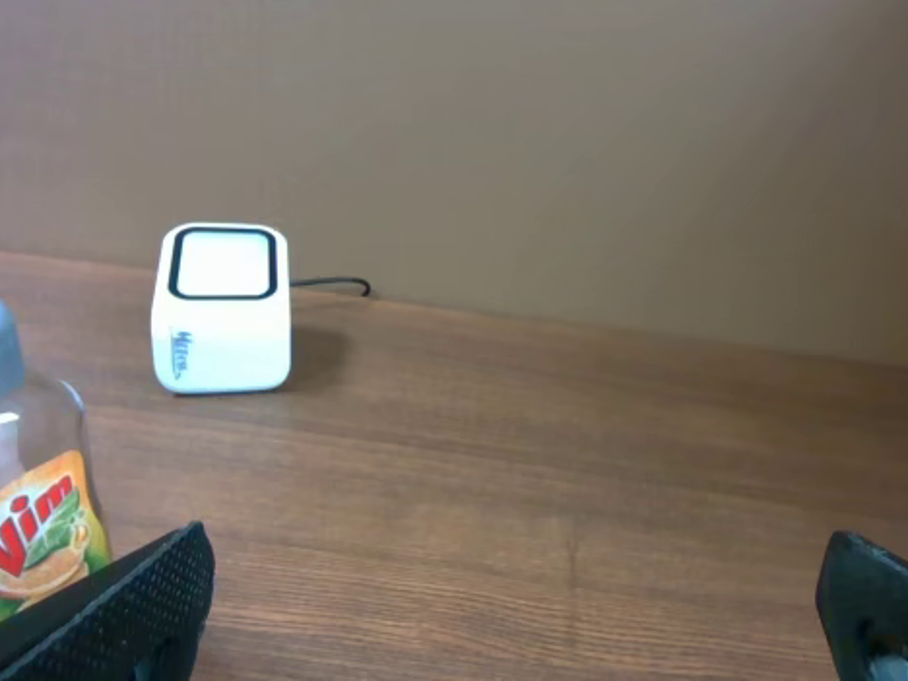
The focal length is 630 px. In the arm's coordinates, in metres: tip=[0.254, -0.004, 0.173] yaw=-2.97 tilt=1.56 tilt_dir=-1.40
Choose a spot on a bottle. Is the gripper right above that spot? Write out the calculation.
Bottle: pixel (2, 528)
Where the gripper would land: below the image
Gap right in the image: about -0.153 m
Gap up in the image: about 0.080 m
Image right, in the arm's axes = (cos(yaw), sin(yaw)) = (cos(-2.97), sin(-2.97)) = (-0.985, -0.171)
Image up, in the arm's axes = (-sin(yaw), cos(yaw)) = (0.171, -0.985)
Move = gap right * image right + gap up * image up = -0.153 * (-0.985, -0.171) + 0.080 * (0.171, -0.985) = (0.164, -0.053) m
Target = tip + move = (0.254, -0.004) + (0.164, -0.053) = (0.418, -0.057) m
Distance to move = sqrt(0.164^2 + (-0.053)^2) = 0.172 m
Lined up (within 0.02 m)? 0.172 >= 0.02, so no
